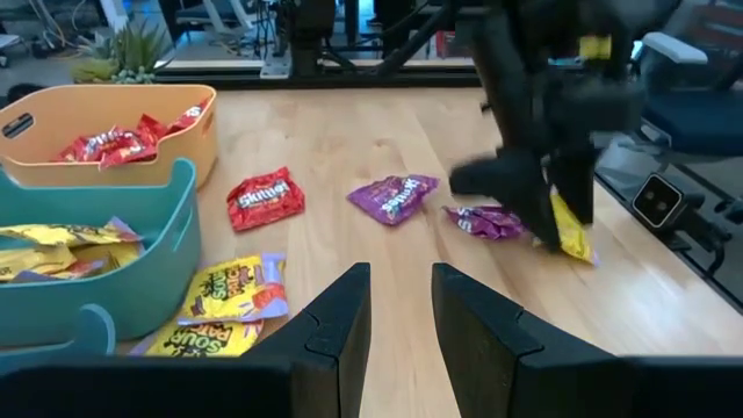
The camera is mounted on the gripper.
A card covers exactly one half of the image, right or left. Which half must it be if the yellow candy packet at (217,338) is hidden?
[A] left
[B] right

A

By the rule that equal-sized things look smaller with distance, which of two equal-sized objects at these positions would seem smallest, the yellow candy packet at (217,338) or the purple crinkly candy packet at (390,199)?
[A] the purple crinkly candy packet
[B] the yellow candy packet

A

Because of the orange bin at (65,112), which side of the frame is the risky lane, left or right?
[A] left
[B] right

A

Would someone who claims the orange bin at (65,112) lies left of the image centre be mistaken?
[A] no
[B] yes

A

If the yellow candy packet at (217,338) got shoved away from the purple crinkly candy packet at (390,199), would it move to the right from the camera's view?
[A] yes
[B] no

B

